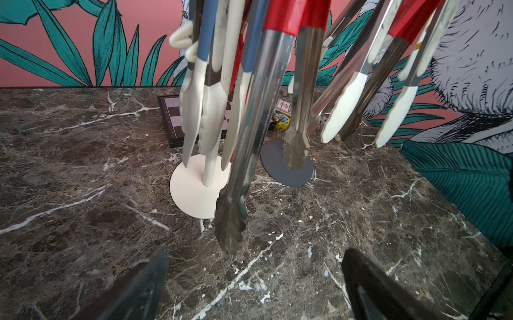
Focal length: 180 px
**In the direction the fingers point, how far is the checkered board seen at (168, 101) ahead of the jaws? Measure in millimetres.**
387 millimetres

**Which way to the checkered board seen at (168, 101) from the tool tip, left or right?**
left

